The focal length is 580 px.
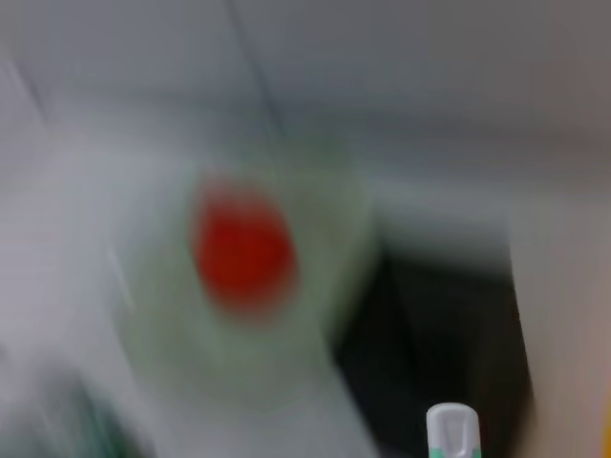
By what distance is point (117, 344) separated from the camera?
19.65 inches

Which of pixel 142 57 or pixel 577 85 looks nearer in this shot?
pixel 577 85

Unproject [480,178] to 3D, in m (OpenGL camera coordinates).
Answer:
(0.136, 0.041, -0.467)

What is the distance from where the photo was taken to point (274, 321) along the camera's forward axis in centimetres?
44.4

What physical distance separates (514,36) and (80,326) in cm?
43.6

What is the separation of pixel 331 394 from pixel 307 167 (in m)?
0.222

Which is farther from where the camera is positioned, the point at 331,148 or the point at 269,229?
the point at 331,148

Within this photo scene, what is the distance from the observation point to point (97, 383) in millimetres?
479

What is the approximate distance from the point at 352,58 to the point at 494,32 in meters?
0.128

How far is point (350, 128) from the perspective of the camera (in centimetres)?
56.7

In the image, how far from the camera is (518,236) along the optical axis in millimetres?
418

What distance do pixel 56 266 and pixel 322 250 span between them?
0.306m

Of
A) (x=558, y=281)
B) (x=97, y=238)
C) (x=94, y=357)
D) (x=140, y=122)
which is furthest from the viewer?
(x=140, y=122)

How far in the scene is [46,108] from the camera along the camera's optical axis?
2.750 ft

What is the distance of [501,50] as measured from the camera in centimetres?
42.4

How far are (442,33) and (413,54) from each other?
0.107 feet

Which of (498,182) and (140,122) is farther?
(140,122)

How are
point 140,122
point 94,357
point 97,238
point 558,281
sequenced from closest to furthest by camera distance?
point 558,281 → point 94,357 → point 97,238 → point 140,122

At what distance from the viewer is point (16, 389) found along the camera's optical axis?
1.672ft

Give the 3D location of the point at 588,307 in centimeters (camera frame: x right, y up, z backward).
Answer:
(17.3, -4.8, -36.5)

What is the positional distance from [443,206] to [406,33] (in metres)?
0.139

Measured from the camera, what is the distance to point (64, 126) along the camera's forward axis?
80.7cm

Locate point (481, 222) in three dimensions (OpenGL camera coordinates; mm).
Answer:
(128, 6, -438)
